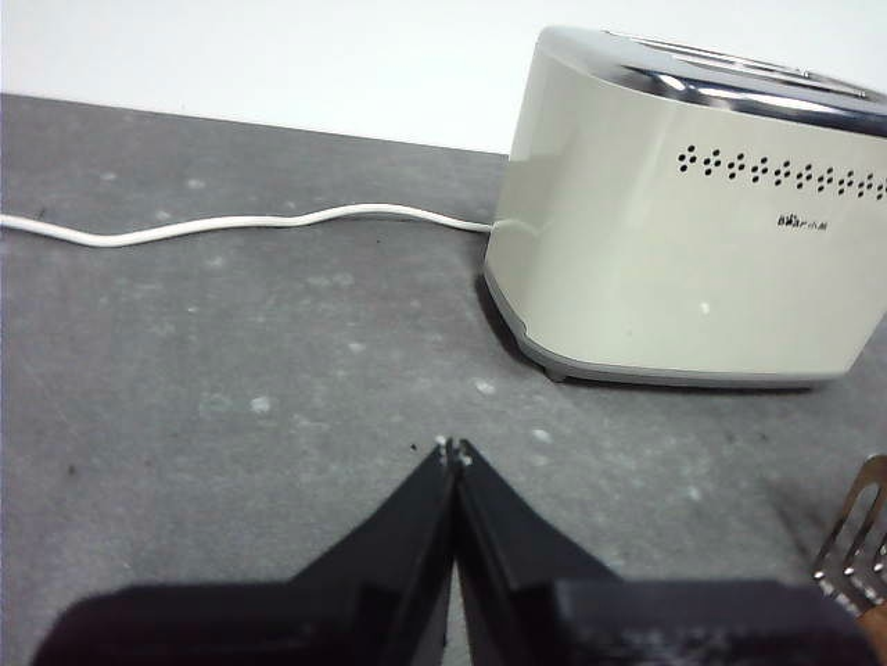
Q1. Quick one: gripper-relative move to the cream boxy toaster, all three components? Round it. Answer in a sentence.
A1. Head 12 cm right, 1 cm up and 20 cm forward.

